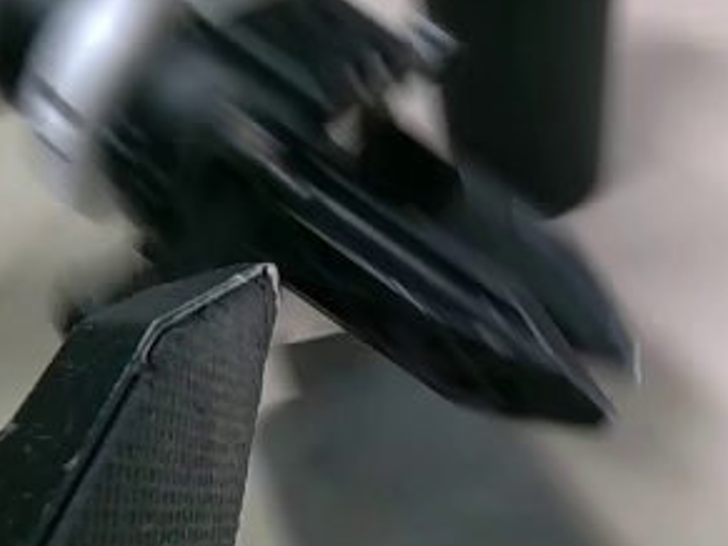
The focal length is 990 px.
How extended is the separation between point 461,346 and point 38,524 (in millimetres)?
118

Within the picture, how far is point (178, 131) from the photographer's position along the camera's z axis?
18.8cm

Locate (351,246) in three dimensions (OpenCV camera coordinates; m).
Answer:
(-0.002, -0.005, 0.179)

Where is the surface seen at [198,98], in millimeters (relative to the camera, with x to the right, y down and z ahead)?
(-30, -32, 188)

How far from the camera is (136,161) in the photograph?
0.197 m

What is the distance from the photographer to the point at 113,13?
0.189 metres

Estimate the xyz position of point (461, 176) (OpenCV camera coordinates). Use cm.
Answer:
(2.1, -2.0, 20.5)

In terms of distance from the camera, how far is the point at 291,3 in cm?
20.2

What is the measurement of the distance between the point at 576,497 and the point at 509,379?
0.080m

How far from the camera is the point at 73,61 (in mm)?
193

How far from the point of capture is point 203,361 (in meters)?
0.086

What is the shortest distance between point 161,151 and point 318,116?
30mm

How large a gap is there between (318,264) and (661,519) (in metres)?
0.109

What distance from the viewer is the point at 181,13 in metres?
0.192

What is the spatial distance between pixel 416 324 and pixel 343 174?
0.032 metres

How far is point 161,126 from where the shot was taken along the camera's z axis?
0.190 metres

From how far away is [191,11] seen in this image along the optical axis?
7.56 inches

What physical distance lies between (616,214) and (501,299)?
177mm
